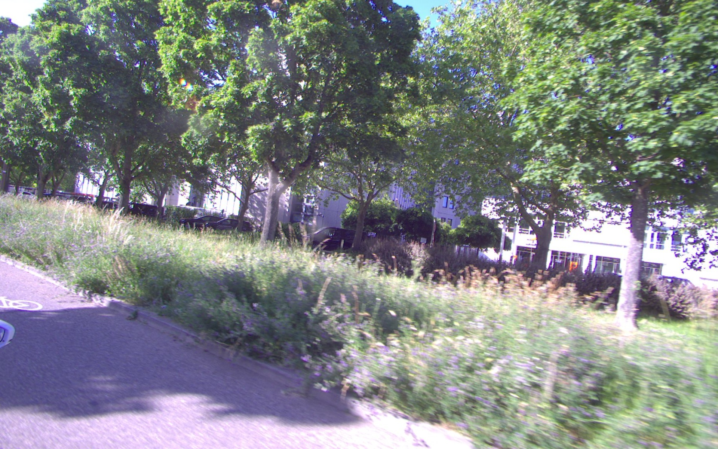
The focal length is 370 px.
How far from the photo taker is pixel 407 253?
17.4 metres

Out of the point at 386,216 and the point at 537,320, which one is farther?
the point at 386,216

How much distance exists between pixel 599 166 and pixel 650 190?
1.66m

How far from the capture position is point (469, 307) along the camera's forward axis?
183 inches

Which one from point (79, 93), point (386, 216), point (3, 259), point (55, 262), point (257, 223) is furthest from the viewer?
point (257, 223)

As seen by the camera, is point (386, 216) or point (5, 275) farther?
point (386, 216)

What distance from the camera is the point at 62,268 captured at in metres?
6.61

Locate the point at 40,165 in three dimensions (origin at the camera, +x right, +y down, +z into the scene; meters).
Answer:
(-23.79, -4.93, 27.41)

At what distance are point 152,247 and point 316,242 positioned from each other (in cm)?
2106

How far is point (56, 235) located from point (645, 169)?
11721 mm

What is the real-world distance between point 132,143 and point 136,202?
57.8m

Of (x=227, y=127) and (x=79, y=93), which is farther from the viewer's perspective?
(x=79, y=93)

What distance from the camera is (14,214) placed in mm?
10712

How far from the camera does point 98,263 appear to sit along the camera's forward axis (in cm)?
582

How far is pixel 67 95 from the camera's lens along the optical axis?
15.4m

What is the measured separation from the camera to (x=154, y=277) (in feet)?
18.3

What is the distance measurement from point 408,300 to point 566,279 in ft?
41.3

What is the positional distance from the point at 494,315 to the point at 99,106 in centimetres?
1794

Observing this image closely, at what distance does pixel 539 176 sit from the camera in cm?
957

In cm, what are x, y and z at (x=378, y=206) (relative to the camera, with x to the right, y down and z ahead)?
(150, -227, 3065)

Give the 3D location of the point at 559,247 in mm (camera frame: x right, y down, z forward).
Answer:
(22056, 1437, 40968)

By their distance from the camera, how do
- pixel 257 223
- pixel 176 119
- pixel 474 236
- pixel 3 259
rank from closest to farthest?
1. pixel 3 259
2. pixel 176 119
3. pixel 474 236
4. pixel 257 223

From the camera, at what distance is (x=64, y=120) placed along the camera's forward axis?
1631 centimetres
